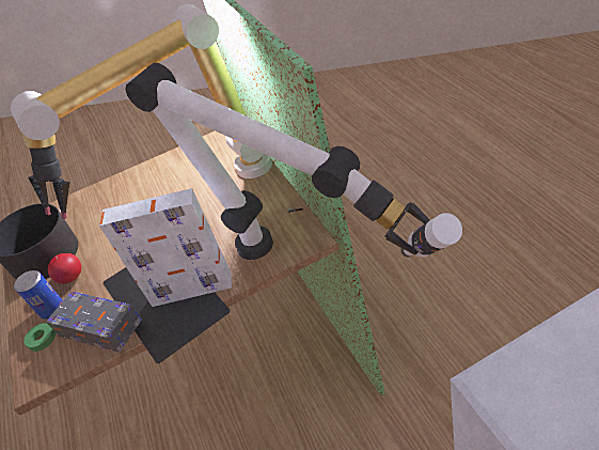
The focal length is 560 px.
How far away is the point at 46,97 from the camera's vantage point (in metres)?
1.335

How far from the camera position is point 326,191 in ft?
3.778

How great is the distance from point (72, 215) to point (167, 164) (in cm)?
32.8

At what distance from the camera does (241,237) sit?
1445mm

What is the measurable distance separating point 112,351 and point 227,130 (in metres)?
0.602

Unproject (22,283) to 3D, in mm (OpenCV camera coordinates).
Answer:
(-672, 142, 1412)

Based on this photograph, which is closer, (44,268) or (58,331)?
(58,331)

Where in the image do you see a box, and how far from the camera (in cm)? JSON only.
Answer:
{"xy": [168, 247], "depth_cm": 129.6}

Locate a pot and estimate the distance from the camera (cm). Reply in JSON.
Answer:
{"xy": [20, 238], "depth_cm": 168.9}

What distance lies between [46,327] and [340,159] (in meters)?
0.863

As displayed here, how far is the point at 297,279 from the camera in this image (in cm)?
246.7

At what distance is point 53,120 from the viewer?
1.342 meters

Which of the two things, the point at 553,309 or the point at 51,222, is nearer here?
the point at 51,222

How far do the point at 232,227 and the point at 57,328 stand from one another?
481mm

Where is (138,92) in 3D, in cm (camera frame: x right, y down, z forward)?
(-33.9, -28.0, 119.7)

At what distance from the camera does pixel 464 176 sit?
2.689 metres

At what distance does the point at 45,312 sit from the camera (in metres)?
1.461

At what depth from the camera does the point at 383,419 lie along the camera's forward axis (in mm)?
1939

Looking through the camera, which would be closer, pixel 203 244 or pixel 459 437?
pixel 459 437
